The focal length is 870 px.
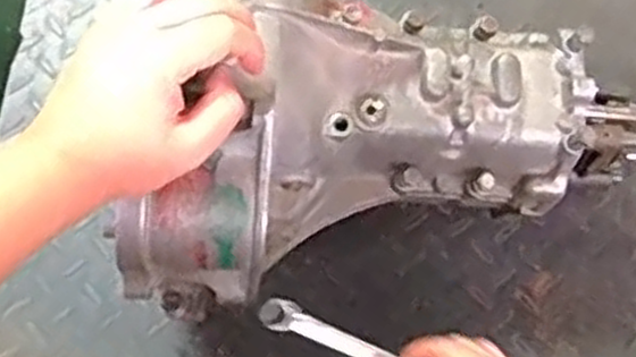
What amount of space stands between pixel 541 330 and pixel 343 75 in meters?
0.306

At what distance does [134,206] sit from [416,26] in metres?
0.261

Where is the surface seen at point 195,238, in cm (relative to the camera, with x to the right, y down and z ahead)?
(-6.8, 3.4, 49.4)

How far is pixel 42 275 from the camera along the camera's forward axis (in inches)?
29.22

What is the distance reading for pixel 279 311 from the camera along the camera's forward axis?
21.07 inches

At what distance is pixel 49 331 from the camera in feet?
2.403

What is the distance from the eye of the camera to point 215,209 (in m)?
0.486

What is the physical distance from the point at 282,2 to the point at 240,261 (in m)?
0.159

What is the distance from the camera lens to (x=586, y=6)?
2.602ft

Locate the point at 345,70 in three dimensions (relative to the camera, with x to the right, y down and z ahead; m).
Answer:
(0.018, -0.070, 0.570)

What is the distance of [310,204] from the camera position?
616 mm

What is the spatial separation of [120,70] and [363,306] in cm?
38.4

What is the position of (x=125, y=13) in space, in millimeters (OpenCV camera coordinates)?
(-101, -87, 466)

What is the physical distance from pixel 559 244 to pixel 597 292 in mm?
52

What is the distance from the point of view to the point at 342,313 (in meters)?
0.761

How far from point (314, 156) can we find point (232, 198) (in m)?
0.097

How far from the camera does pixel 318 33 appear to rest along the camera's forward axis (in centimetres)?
55.1

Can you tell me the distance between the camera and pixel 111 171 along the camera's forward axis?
0.435 metres
